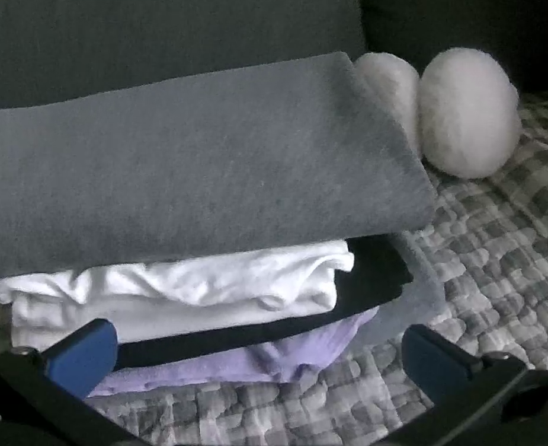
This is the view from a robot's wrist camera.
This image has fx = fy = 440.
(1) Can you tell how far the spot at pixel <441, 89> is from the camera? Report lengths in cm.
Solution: 34.0 centimeters
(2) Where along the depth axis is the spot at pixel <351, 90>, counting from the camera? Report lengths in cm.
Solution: 27.4 centimeters
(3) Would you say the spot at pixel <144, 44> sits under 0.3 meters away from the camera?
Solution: no
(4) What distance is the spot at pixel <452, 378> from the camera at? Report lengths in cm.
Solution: 9.5 centimeters
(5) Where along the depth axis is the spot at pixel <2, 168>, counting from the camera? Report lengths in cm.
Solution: 22.6 centimeters
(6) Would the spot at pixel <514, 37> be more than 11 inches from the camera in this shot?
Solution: yes
